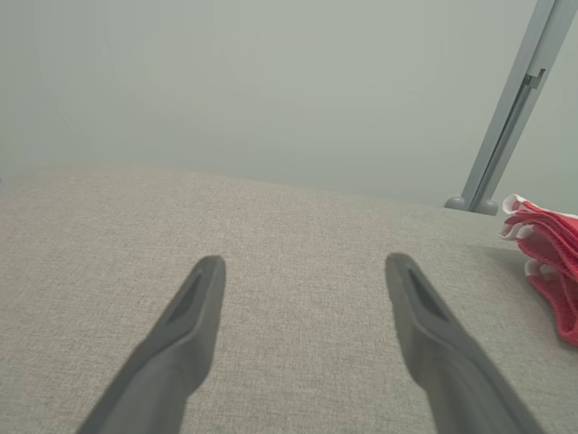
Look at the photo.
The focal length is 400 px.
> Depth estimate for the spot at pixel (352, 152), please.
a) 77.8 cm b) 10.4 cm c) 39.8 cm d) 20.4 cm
a
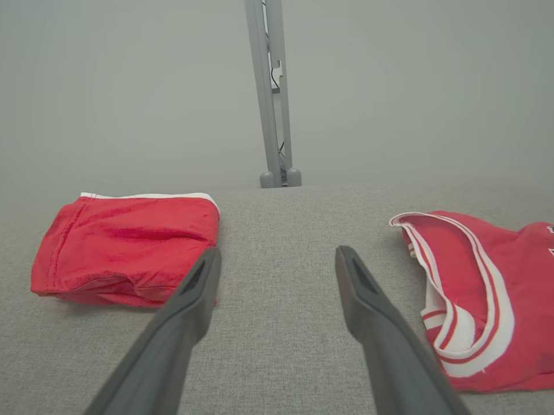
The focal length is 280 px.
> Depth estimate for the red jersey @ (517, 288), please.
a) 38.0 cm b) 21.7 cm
b
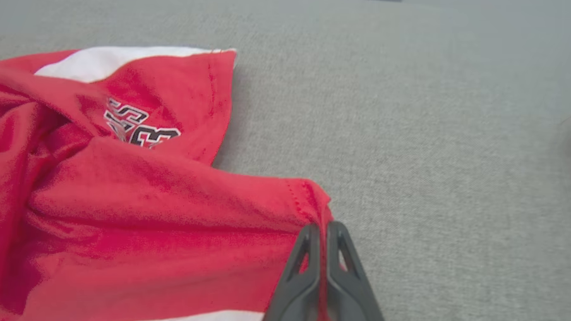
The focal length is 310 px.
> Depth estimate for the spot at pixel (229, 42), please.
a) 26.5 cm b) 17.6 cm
a
